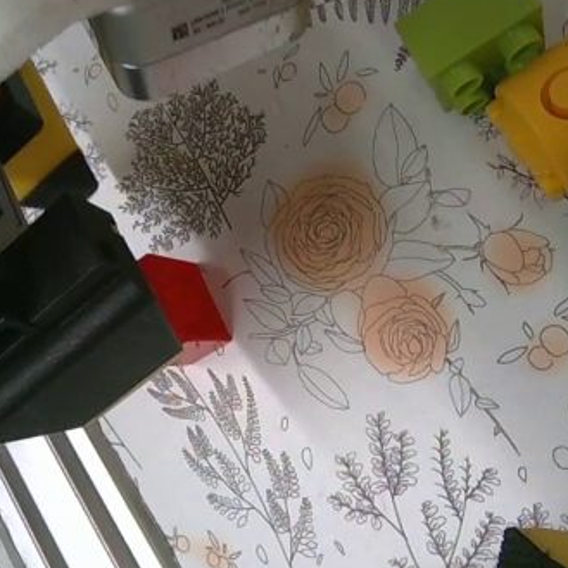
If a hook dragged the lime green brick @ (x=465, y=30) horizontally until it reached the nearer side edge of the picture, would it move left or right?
Right.
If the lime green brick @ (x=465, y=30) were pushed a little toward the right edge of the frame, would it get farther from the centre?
Yes.
